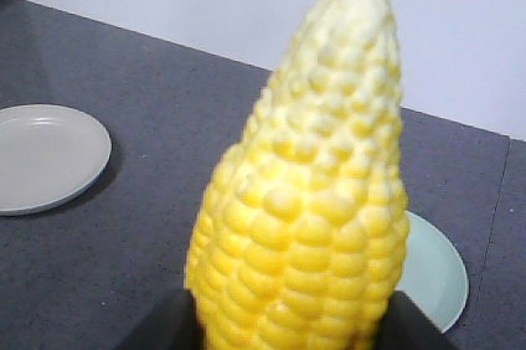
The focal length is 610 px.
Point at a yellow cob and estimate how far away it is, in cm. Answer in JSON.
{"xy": [297, 251], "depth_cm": 9.9}
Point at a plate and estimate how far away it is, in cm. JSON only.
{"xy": [19, 160], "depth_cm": 75.9}
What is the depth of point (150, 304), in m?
0.624
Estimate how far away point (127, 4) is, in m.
0.995
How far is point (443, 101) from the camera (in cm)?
87.9
